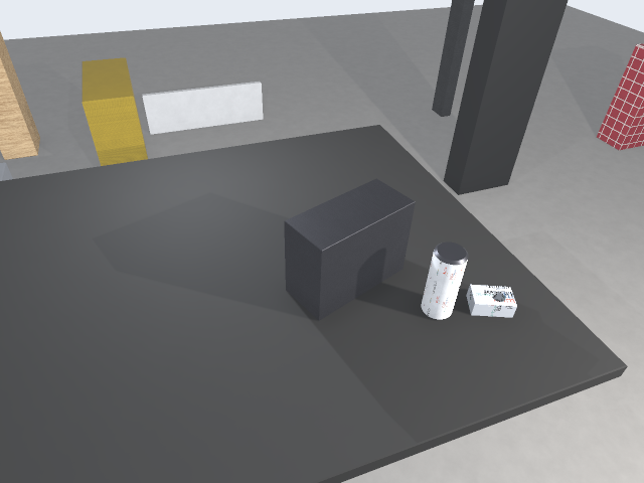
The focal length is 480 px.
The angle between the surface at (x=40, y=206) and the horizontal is 0 deg.
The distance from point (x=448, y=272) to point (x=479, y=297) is 11.8 centimeters.
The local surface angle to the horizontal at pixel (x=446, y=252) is 1 deg.
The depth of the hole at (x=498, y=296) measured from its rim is 1.7 centimeters.
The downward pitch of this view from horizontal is 40 deg.
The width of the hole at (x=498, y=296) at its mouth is 2.3 centimeters.
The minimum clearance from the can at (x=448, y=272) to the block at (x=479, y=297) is 3.2 centimeters.
